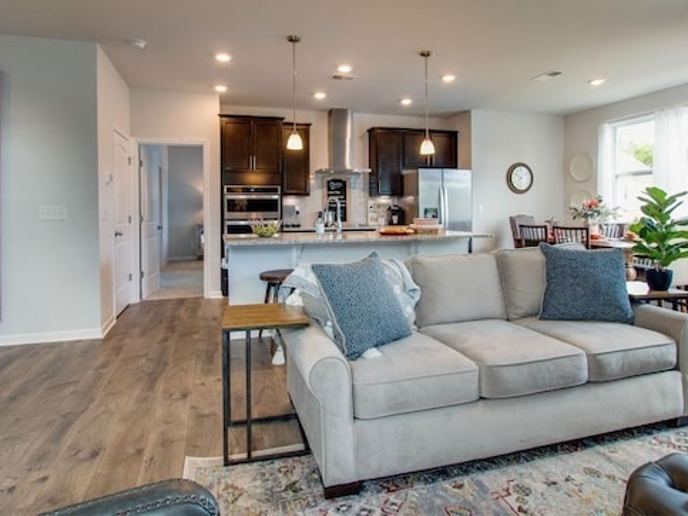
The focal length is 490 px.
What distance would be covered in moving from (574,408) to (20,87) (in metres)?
4.82

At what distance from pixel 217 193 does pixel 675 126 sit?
229 inches

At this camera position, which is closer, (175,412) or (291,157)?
(175,412)

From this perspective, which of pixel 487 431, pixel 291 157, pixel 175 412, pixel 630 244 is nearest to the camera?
pixel 487 431

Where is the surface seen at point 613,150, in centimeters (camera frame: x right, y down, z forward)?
(389, -155, 706)

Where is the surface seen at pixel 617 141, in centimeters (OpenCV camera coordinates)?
(393, -167, 703)

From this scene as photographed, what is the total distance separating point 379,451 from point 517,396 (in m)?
0.68

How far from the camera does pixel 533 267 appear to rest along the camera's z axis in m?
2.95

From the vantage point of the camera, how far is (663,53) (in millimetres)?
4805

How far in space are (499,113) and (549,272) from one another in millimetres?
5282

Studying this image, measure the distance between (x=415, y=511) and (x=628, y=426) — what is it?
1.25 metres

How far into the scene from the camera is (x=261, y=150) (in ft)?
21.4

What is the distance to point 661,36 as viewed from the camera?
4343 mm

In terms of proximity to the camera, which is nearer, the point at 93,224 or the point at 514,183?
the point at 93,224

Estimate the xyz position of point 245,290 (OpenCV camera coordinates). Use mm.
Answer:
(-864, 282, 4323)

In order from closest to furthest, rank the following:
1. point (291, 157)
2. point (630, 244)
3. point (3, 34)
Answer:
point (3, 34)
point (630, 244)
point (291, 157)

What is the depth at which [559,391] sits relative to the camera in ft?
7.35

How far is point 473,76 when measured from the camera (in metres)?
5.55

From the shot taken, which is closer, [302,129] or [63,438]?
[63,438]

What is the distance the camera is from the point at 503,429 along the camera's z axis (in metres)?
2.13

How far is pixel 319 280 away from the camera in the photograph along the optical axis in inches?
87.1

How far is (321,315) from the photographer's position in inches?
88.6

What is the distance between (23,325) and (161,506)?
431cm
